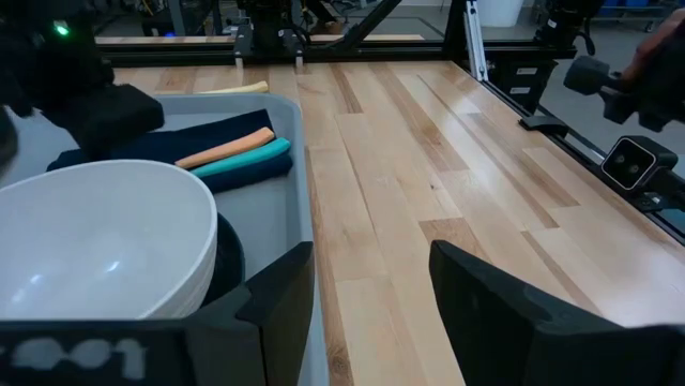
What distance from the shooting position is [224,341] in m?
0.044

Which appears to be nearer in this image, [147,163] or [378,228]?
[147,163]

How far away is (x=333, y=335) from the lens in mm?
233

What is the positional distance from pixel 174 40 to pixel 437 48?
0.530 metres

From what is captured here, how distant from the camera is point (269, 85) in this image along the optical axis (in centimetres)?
56.4

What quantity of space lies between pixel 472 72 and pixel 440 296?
62.8 centimetres

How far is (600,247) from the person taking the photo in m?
0.308

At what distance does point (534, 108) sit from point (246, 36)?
0.649 meters

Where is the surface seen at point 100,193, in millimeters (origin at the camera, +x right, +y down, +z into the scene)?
(-169, -3, 238)

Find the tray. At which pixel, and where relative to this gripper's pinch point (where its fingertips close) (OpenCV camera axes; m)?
(269, 217), offset (-0.080, -0.001, 0.210)

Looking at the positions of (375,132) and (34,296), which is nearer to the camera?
(34,296)

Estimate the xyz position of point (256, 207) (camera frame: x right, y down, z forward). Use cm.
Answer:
(-8.4, 0.9, 32.9)

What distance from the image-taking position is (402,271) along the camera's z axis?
0.278 meters

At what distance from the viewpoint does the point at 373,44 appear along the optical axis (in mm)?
692

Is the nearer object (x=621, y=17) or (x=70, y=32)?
(x=70, y=32)

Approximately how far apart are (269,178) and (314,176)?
0.047 meters

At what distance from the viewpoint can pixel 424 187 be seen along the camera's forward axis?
1.203ft

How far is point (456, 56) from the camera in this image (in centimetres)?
69.0
